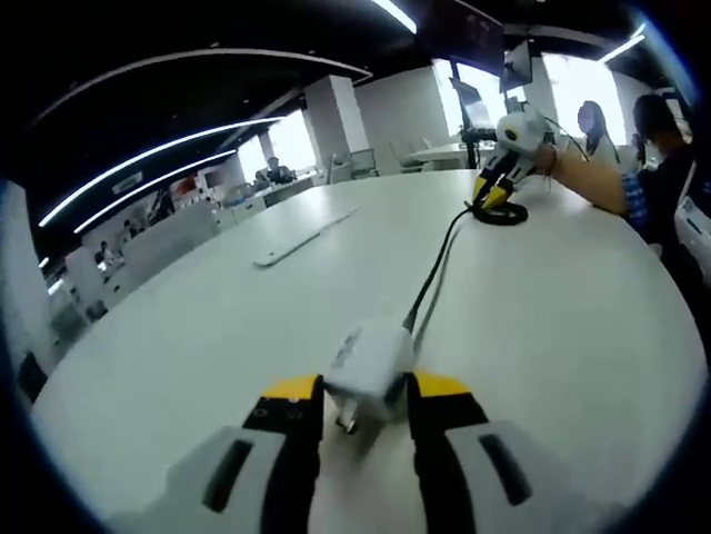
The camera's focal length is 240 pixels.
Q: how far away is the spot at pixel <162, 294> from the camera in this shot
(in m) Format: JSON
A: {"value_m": 0.39}
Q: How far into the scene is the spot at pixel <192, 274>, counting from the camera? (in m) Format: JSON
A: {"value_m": 0.45}
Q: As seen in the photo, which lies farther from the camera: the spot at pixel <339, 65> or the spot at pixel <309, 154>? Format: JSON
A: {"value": "spot at pixel <309, 154>"}
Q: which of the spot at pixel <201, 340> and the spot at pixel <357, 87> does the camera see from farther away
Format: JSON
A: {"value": "spot at pixel <357, 87>"}
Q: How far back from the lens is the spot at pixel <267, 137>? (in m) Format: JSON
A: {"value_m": 5.51}
